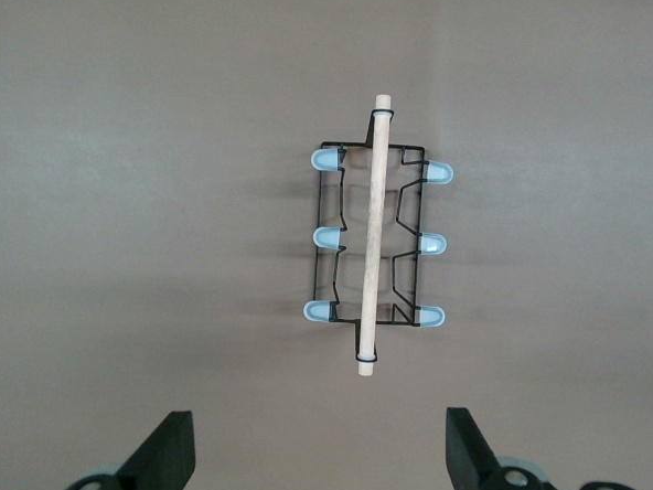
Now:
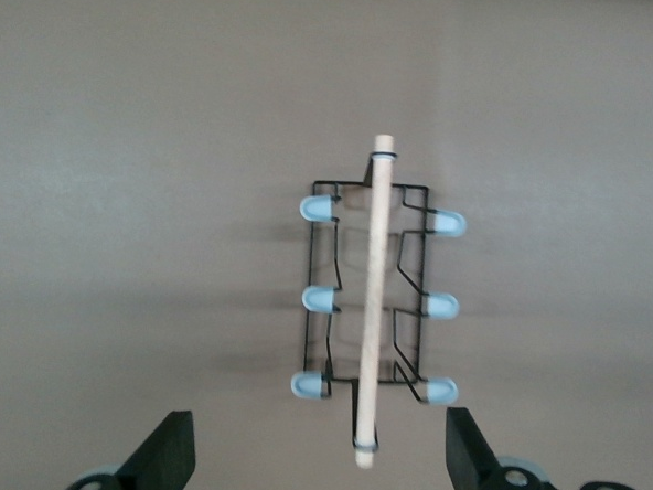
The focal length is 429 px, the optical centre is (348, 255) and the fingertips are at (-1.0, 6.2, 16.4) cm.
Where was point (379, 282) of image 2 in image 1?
[378, 221]
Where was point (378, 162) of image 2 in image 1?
[378, 119]
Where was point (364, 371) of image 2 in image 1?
[366, 296]
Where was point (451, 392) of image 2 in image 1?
[440, 318]
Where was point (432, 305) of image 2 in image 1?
[425, 242]
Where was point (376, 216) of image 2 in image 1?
[376, 164]
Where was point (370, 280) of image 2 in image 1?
[370, 219]
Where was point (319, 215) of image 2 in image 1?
[327, 165]
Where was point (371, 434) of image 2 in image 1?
[371, 348]
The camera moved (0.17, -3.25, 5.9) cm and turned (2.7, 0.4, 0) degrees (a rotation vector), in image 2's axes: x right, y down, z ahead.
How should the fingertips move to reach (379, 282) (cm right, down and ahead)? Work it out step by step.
In image 1: (378, 221)
Lens distortion: small
Corrected for the turn = (378, 221) rotated by (-2.7, -0.4, 0) degrees = (375, 241)
Shift in y = 241 - 282 = -41 px
Pixels from centre = 241 - 255 = -14 px
Depth = (focal length * move down - pixels from centre * move ahead) / shift = (429 * (-3.25) - (-14) * 5.9) / (-41) = (-1394.25 - (-82.6)) / (-41) = -1311.65 / (-41) = 32.0 cm
Right of the camera = (x - centre x) * depth / focal length = (379 - 348) * 32.0 / 429 = 2.3 cm
Down from the camera = (y - centre y) * depth / focal length = (282 - 255) * 32.0 / 429 = 2.0 cm
Offset = (right, down, depth) - fingertips = (2.3, 2.0, 32.0) - (-1.0, 6.2, 16.4) = (3.3, -4.2, 15.6) cm
Between the fingers? no
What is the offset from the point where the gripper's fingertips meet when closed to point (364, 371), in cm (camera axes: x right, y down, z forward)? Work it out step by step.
In image 1: (366, 296)
Lens distortion: small
Corrected for the turn = (366, 296) rotated by (-2.7, -0.4, 0) degrees = (363, 316)
Shift in y = 316 - 371 = -55 px
Pixels from centre = 316 - 255 = 61 px
Depth = (focal length * move down - pixels from centre * move ahead) / shift = (429 * (-3.25) - 61 * 5.9) / (-55) = (-1394.25 - 359.9) / (-55) = -1754.15 / (-55) = 31.9 cm
Right of the camera = (x - centre x) * depth / focal length = (364 - 348) * 31.9 / 429 = 1.2 cm
Down from the camera = (y - centre y) * depth / focal length = (371 - 255) * 31.9 / 429 = 8.6 cm
Offset = (right, down, depth) - fingertips = (1.2, 8.6, 31.9) - (-1.0, 6.2, 16.4) = (2.2, 2.4, 15.5) cm
Between the fingers? no
